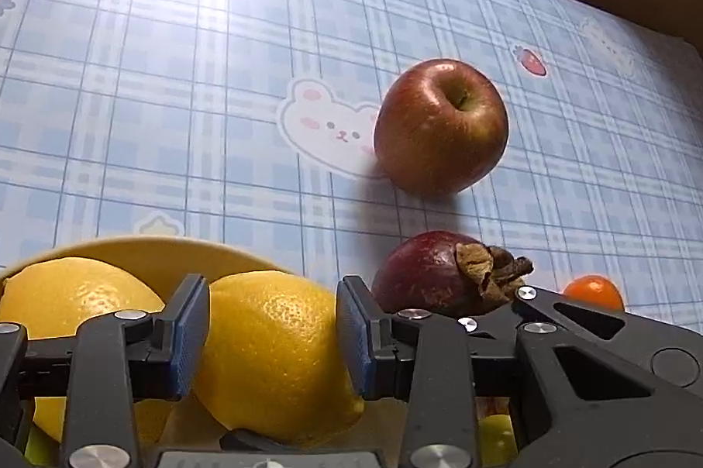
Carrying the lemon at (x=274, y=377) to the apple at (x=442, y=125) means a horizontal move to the right in the frame.
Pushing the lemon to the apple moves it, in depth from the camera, farther
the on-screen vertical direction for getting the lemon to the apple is up
